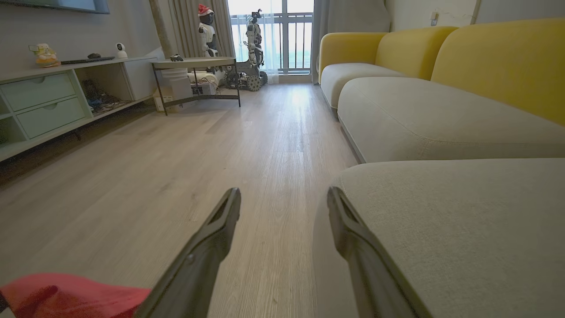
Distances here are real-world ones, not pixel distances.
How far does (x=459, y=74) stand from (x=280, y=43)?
297.0cm

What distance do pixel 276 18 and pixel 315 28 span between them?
2.170 ft

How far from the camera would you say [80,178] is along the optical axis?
1142 mm

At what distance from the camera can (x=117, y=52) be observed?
2.148 m

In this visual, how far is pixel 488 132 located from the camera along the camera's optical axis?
0.579 meters

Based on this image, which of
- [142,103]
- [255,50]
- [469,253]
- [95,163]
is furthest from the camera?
[255,50]

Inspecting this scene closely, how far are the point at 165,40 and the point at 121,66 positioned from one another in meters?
0.996

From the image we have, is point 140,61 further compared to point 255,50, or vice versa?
point 255,50

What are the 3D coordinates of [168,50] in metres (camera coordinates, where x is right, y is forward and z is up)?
(-1.366, 2.621, 1.295)

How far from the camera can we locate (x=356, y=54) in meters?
2.548

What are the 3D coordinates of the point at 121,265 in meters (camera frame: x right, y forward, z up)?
(-0.490, 0.656, -0.330)

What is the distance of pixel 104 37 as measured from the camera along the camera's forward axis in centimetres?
200.8

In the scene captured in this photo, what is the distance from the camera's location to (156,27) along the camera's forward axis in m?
2.492

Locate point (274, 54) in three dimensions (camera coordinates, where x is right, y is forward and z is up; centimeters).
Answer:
(-11.2, 359.7, 170.2)

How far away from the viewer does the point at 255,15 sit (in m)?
2.883

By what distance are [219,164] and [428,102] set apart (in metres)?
1.010

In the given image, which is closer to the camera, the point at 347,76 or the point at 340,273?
the point at 340,273

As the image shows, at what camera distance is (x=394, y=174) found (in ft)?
1.276

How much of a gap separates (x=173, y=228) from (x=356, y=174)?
27.11 inches

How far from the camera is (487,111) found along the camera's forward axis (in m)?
0.714

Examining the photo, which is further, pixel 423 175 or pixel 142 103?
pixel 142 103

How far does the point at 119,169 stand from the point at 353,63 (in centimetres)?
217.9

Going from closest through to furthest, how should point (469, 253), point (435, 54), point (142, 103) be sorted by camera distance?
point (469, 253)
point (435, 54)
point (142, 103)
